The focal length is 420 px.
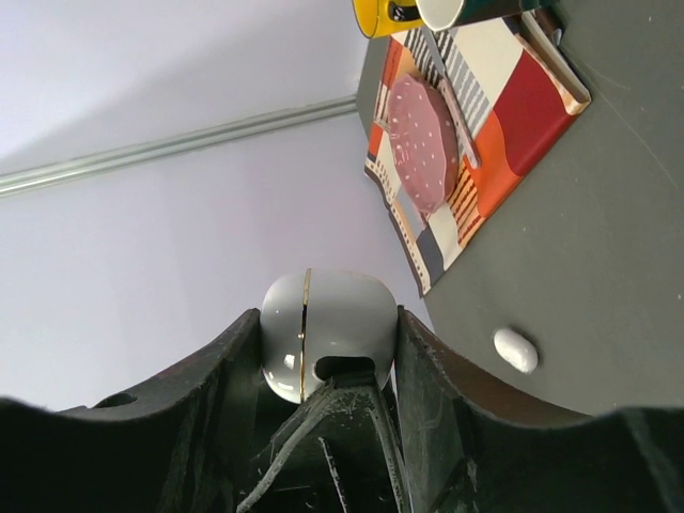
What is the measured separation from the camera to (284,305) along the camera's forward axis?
0.434 feet

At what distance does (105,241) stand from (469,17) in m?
0.823

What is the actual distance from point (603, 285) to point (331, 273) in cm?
31.1

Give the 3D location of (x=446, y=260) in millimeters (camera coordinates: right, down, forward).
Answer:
(163, 0, 656)

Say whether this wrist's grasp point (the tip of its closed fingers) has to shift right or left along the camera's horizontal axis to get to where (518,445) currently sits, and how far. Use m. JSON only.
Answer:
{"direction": "right", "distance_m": 0.024}

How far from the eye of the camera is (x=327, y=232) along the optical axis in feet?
2.932

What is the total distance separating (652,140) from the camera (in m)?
0.274

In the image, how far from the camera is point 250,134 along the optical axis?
914 millimetres

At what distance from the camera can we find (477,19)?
0.873 ft

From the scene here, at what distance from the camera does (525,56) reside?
0.354 meters

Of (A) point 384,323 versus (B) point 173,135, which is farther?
(B) point 173,135

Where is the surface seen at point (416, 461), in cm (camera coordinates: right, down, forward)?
(1.8, 5.0, 10.3)

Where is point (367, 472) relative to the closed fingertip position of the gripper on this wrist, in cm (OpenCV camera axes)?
(1.4, 6.3, 1.4)

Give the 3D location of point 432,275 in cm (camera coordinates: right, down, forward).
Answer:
(15.9, 2.7, 73.5)

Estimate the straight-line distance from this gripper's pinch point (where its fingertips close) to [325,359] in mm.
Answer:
21

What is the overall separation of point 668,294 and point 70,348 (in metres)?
0.921

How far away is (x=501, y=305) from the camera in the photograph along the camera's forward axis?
533mm

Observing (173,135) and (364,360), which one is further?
(173,135)

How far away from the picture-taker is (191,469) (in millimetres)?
66

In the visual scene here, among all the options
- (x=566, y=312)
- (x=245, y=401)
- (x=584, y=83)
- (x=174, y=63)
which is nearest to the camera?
(x=245, y=401)

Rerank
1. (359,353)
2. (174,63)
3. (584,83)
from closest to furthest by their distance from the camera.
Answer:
(359,353), (584,83), (174,63)

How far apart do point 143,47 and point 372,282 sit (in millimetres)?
677

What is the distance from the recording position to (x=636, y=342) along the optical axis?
0.334 m

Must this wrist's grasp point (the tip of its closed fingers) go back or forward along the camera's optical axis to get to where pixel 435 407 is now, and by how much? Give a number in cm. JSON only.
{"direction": "back", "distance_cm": 6.5}

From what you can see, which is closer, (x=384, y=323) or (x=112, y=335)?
(x=384, y=323)

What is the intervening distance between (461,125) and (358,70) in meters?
0.441

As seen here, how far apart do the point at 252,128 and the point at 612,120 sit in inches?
29.37
